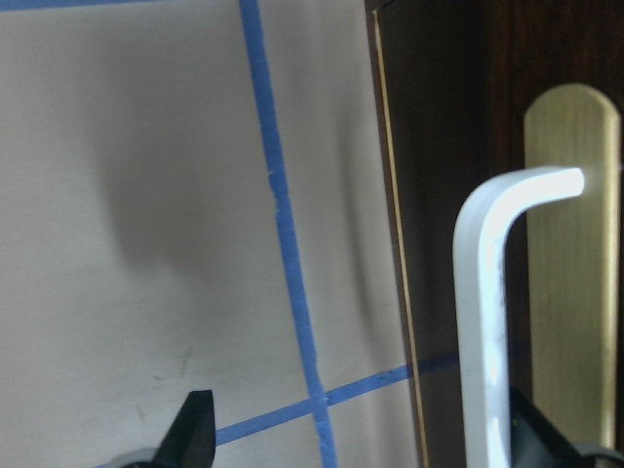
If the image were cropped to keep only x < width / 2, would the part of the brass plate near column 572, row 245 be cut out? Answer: Yes.
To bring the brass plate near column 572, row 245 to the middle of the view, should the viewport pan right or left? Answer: Right.
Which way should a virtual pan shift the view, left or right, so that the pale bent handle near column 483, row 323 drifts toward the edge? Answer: Left.
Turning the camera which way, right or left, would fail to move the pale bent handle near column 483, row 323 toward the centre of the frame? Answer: Left.
